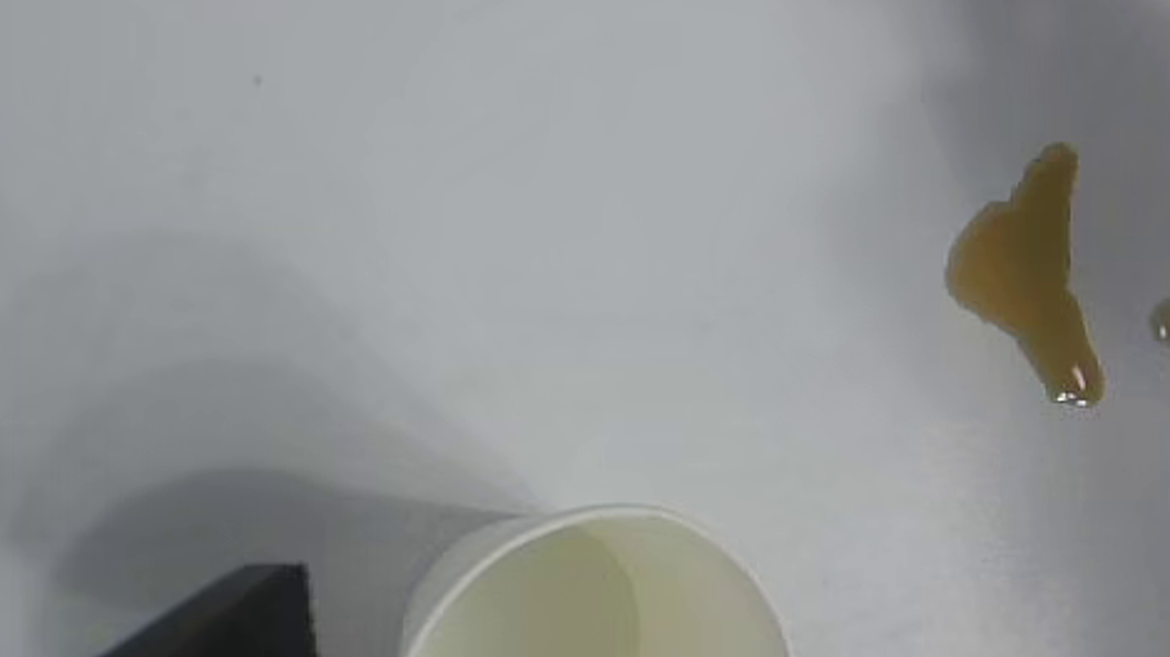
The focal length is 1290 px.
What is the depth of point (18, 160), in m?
0.27
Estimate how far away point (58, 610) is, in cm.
26.7
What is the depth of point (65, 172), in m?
0.27
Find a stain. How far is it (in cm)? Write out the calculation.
Pixel: (1006, 274)
Edges: (950, 290), (1068, 275)
Span in pixels = √((1068 - 950)² + (290 - 275)²) = 119 px
Real span ≈ 3.4 cm
Distance from the camera = focal length × real span / span in pixels = 1290 × 3.4 / 119 = 36.9 cm
